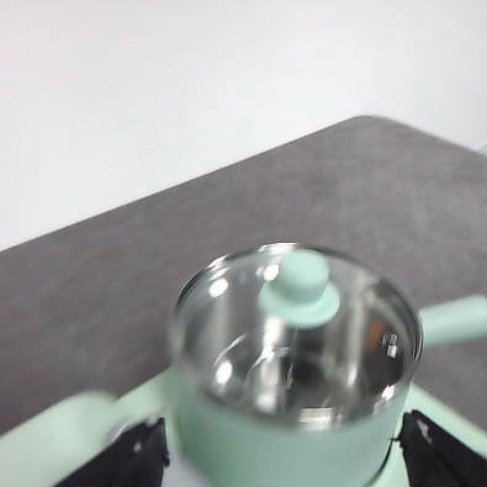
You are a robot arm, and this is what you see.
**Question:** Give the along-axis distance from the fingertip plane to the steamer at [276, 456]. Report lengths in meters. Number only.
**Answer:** 0.155

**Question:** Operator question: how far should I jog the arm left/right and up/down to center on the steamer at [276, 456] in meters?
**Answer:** left 0.006, down 0.121

